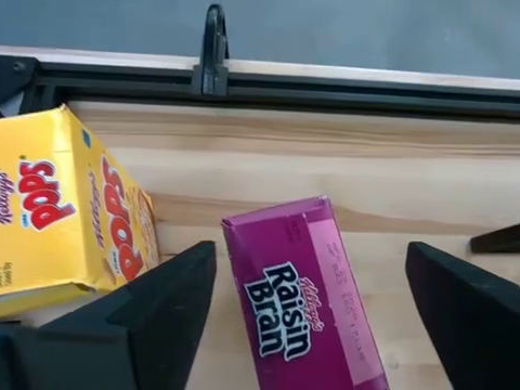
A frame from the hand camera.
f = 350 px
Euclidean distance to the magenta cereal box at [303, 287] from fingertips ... 1.6 cm
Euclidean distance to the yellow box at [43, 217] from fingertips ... 9.3 cm
